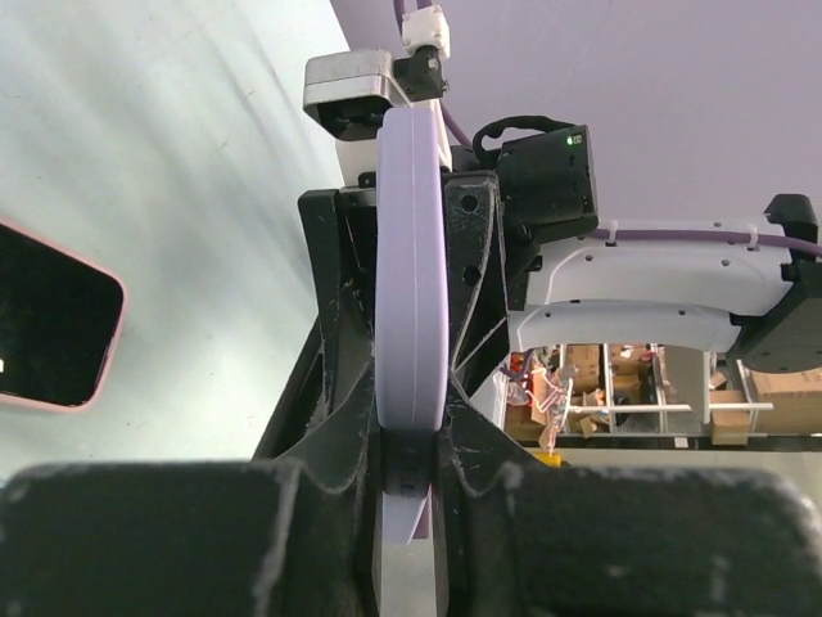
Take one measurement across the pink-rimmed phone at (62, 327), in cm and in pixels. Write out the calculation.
Real span ≈ 7.8 cm
Endpoints: (62, 248), (62, 410)
Apparent span = 410 - 248 = 162 px
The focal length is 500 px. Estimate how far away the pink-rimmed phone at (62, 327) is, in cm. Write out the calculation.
Distance from the camera = focal length · real span / apparent span = 500 · 7.8 / 162 = 24.1 cm
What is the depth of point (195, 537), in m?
0.031
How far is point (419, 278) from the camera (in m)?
0.090
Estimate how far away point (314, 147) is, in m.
0.478
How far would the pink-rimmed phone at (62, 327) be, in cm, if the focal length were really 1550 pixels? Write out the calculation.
Distance from the camera = focal length · real span / apparent span = 1550 · 7.8 / 162 = 74.6 cm
